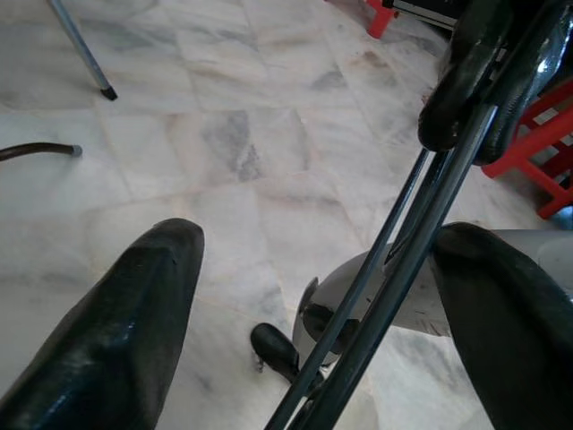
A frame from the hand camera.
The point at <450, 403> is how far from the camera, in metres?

0.904

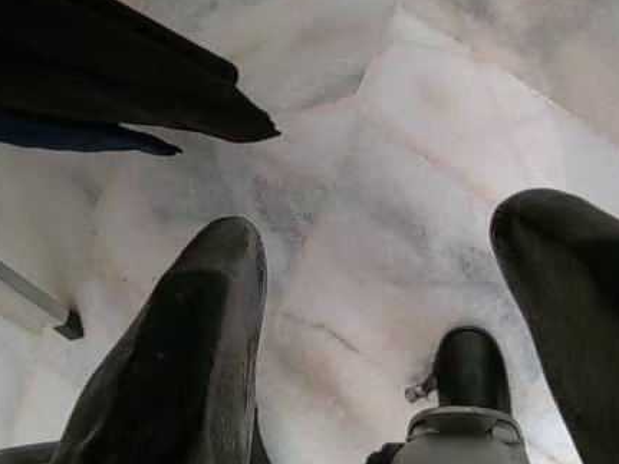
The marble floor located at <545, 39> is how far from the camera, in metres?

0.606

